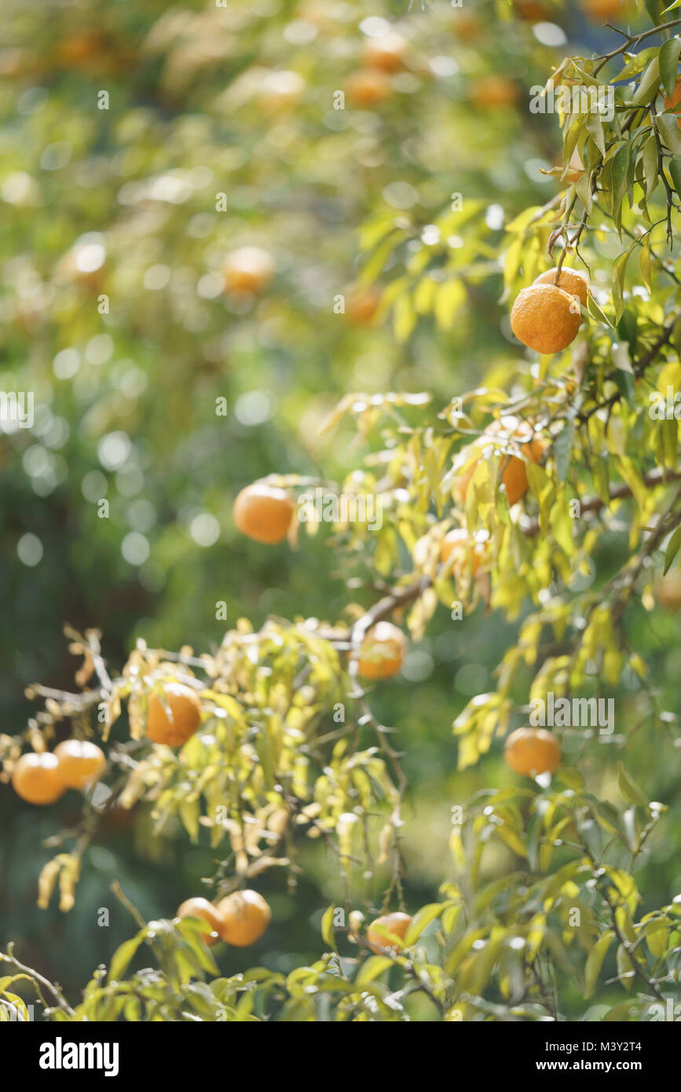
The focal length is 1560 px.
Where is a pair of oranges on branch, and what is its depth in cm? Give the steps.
Location: (232, 917)
Edges: (177, 913), (271, 920)
Apparent size = √((271 − 177)² + (920 − 913)²) = 94 px
True size ≈ 11.0 cm
Distance = focal length × true size / apparent size = 1560 × 11.0 / 94 = 182.6 cm
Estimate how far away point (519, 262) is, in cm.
180.2
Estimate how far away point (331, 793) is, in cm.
180.4
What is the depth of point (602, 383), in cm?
171.4
